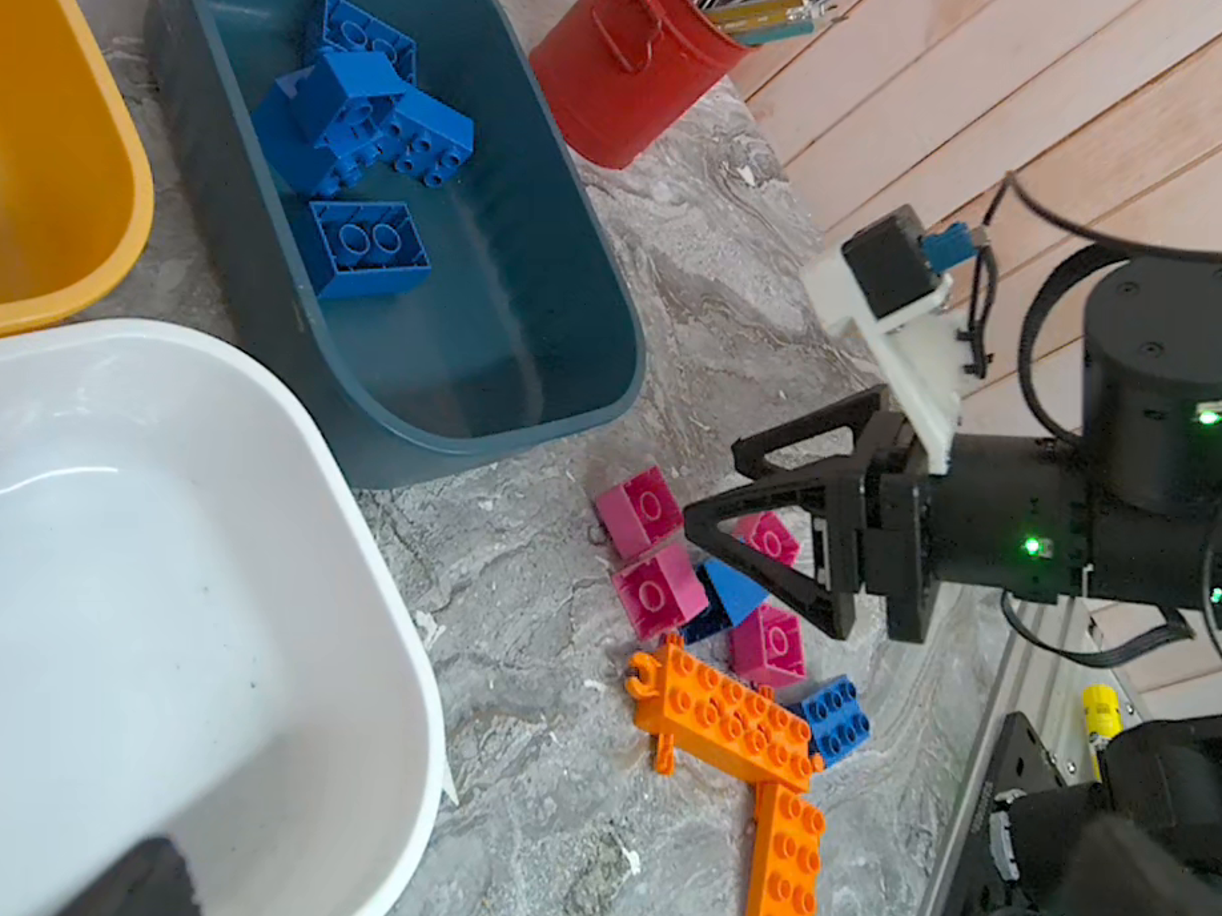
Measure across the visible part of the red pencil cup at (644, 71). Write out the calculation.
Actual size ≈ 8.6 cm
Edge pixels: (577, 0), (683, 112)
Size in the image = √((683 - 577)² + (112 - 0)²) = 154 px
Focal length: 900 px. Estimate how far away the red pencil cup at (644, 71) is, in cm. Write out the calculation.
Distance = focal length × actual size / size in the image = 900 × 8.6 / 154 = 50.3 cm
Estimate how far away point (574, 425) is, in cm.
34.9
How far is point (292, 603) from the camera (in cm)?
28.5
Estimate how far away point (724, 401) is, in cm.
55.0
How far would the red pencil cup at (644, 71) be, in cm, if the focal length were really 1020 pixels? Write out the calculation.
Distance = focal length × actual size / size in the image = 1020 × 8.6 / 154 = 57.0 cm
